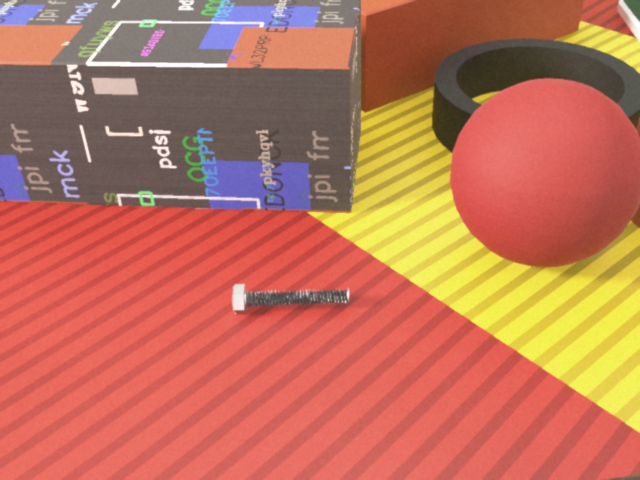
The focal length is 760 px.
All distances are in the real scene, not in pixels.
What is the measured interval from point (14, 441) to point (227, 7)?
0.194m

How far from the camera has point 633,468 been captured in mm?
213

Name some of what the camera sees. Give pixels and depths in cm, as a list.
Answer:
- ball (547, 173): 23.9 cm

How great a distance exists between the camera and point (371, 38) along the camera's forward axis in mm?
359

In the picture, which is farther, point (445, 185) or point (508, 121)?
point (445, 185)

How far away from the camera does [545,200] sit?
0.792 ft

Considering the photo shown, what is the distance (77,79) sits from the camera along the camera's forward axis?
0.944 ft

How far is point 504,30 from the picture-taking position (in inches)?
16.30

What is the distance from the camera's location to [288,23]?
30.8cm

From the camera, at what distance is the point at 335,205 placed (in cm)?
31.1

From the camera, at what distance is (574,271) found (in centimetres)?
28.0

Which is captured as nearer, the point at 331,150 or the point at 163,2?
the point at 331,150

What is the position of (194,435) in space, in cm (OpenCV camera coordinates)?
(-3.7, 5.8, 22.6)

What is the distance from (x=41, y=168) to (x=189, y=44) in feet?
0.270

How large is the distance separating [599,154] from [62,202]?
21.6 cm

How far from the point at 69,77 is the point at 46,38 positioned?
0.094ft

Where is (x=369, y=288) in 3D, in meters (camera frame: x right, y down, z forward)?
(0.018, 0.018, 0.277)

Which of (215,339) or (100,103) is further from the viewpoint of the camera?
(100,103)
